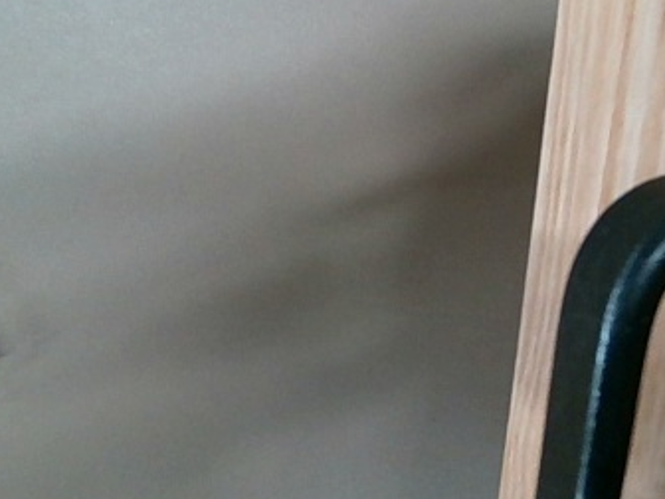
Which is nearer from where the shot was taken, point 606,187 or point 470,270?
point 606,187

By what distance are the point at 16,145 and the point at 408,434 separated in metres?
0.22

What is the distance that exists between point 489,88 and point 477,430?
17.2cm

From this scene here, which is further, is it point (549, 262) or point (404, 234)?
point (404, 234)

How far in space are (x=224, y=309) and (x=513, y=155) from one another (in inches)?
5.85

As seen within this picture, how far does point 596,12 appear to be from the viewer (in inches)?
5.99

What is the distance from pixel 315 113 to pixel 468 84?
6.9 centimetres

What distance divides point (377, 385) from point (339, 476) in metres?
0.05

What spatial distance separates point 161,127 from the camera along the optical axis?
0.32 meters

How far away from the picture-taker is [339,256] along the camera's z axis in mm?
347

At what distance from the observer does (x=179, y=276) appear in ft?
1.10

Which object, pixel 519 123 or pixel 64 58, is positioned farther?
pixel 519 123

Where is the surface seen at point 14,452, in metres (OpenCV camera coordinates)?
(-0.140, 0.090, 0.341)

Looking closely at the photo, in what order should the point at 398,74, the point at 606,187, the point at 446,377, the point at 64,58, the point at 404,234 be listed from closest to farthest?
the point at 606,187
the point at 64,58
the point at 398,74
the point at 404,234
the point at 446,377

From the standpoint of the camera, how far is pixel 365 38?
32.2 centimetres

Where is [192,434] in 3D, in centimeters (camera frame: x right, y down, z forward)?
(-6.5, 8.6, 35.7)

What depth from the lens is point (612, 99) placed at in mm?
148

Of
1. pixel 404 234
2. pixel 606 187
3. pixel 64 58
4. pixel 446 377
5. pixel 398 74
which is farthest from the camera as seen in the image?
pixel 446 377

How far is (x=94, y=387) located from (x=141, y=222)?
0.08 m

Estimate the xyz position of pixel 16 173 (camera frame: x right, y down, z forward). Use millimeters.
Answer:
(-125, -30, 310)

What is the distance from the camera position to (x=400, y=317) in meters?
0.36

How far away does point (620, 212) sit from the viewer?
10.1 cm

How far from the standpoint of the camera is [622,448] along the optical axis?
3.93 inches
